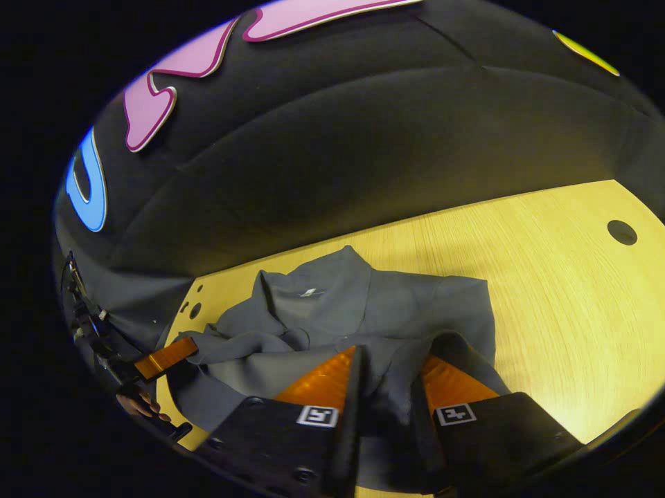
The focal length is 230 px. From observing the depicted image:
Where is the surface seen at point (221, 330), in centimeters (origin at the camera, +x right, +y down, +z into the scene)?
(-20.9, 16.0, 34.1)

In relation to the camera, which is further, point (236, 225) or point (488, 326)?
point (236, 225)

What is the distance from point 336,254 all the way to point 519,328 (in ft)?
0.835

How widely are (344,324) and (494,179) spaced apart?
279 mm

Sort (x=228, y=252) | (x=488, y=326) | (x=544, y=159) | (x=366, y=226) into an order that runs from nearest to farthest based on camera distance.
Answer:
(x=488, y=326), (x=544, y=159), (x=366, y=226), (x=228, y=252)

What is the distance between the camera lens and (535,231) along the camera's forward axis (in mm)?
187

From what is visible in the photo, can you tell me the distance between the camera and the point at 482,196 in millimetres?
248

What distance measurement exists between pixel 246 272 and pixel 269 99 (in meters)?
0.394

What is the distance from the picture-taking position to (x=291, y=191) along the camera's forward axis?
271 mm

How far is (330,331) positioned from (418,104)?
28.3 centimetres

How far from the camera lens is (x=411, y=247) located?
0.277m

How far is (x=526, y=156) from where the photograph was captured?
0.560 ft

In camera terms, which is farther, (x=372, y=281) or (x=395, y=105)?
(x=372, y=281)

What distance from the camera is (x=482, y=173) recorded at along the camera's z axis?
0.700ft

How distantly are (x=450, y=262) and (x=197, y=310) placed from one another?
1.884 ft

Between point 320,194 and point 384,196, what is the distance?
8.2cm

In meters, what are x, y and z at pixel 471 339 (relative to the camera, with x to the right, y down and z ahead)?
(0.109, 0.085, 0.139)

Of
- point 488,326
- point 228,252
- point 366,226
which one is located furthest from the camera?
point 228,252

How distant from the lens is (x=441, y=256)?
0.241 meters

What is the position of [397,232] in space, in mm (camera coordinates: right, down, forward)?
(94, -27, 309)

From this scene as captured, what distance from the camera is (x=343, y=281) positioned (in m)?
0.279

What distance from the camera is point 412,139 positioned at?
19.0 centimetres

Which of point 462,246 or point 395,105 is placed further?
point 462,246
